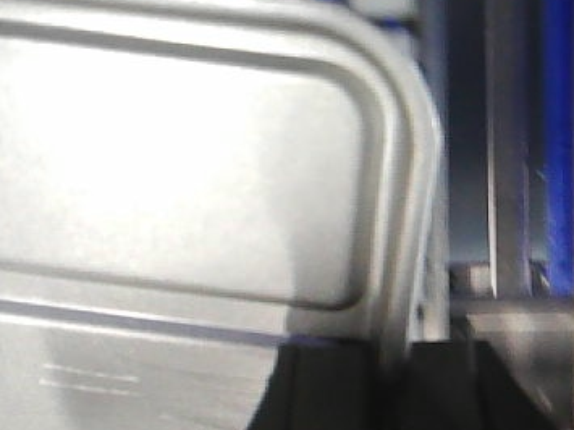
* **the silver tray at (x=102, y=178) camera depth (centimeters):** 11.8
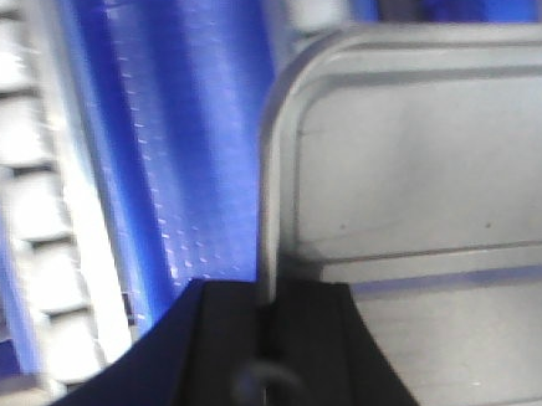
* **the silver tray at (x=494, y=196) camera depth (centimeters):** 15.1
